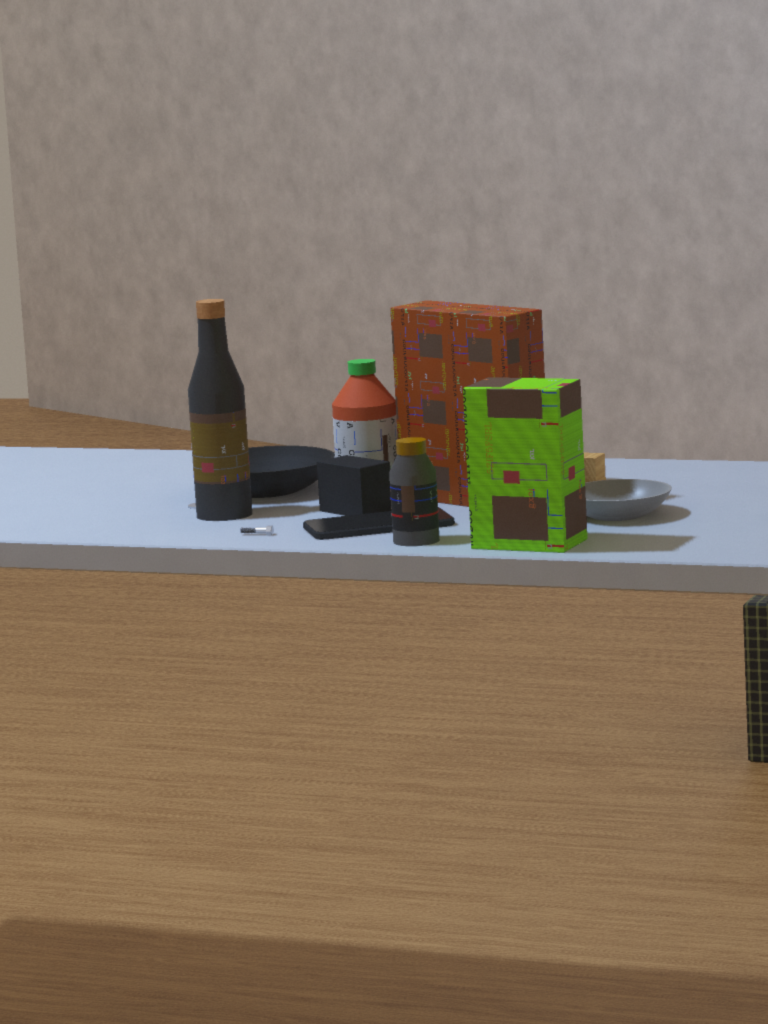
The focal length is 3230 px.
measured depth of the box near x=525, y=464: 3.2 m
dist the bottle near x=218, y=423 to the bowl near x=624, y=498: 0.4 m
the spot at pixel x=661, y=497 depth (from camera): 3.3 m
lens-to-spot at pixel x=394, y=493 distance: 3.2 m
the phone near x=360, y=525 camera depth: 3.3 m
